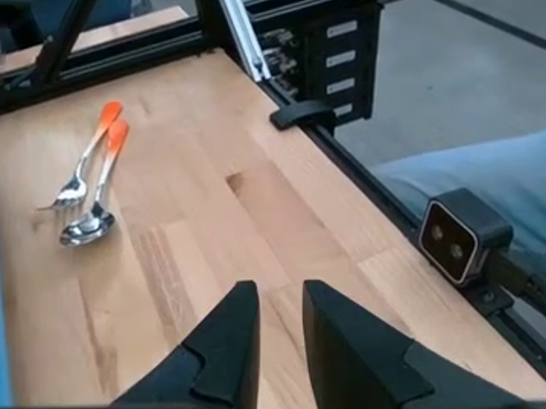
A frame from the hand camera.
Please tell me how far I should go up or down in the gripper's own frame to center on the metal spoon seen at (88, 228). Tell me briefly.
It's 3.6 inches down in the gripper's frame.
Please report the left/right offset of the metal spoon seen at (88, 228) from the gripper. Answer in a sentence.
In the left-right direction, the metal spoon seen at (88, 228) is displaced from the claw by 4.8 inches left.
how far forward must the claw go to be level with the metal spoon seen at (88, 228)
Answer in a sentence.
The metal spoon seen at (88, 228) lies ahead of the gripper tips, along the gripper axis, by 10.5 inches.
